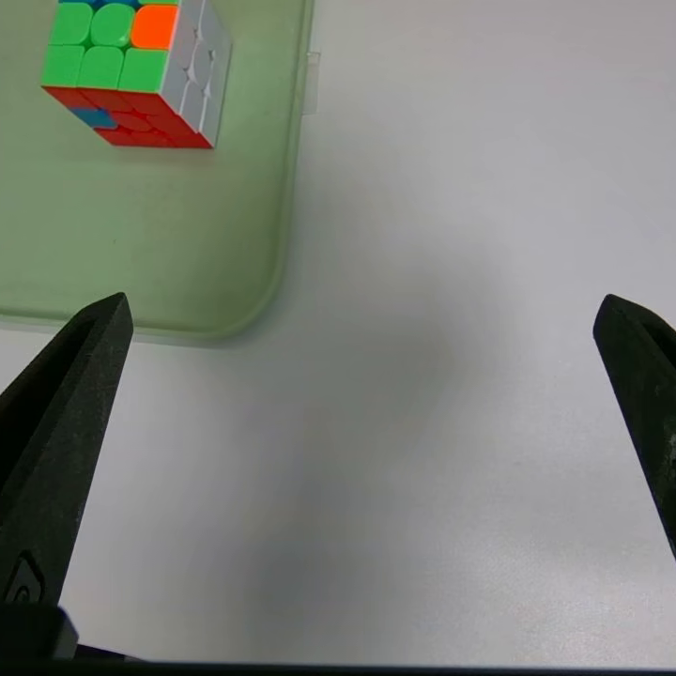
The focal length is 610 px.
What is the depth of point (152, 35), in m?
0.237
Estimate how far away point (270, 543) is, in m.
0.260
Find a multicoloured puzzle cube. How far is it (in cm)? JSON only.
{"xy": [138, 57], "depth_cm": 23.7}
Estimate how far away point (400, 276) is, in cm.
26.2
